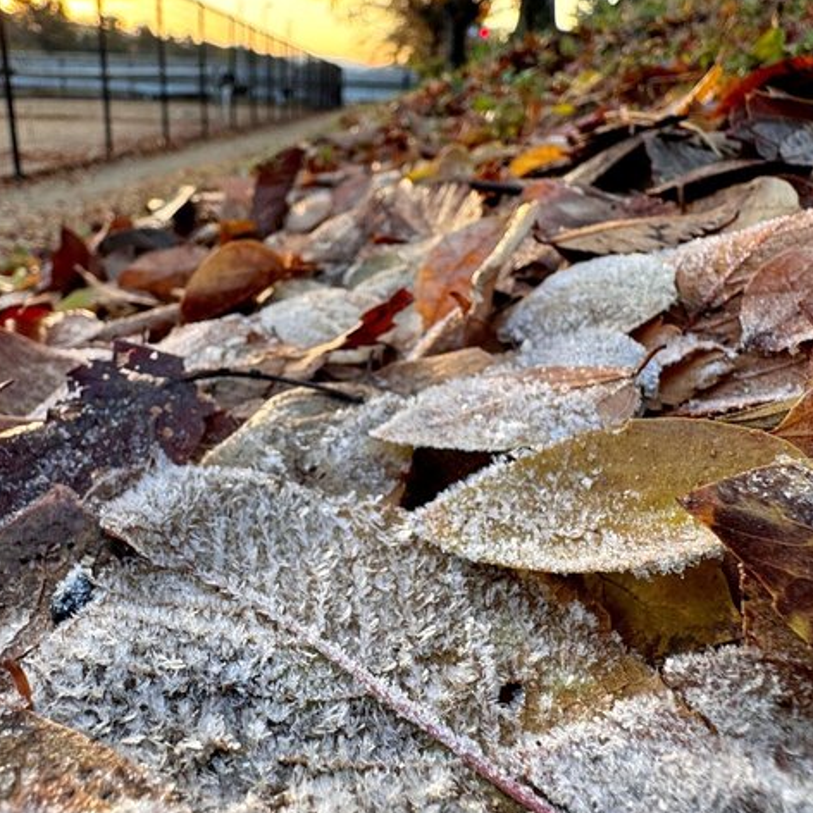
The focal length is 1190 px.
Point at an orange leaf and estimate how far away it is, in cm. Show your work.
Position in the image: (233, 279)
Edges: (181, 307), (279, 254)
Apparent size = √((279 - 181)² + (307 - 254)²) = 111 px
Physical size ≈ 5.2 cm
Distance = focal length · physical size / apparent size = 1190 · 5.2 / 111 = 55.7 cm
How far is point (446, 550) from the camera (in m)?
0.30
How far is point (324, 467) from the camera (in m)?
0.35
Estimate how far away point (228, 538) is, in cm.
30.5
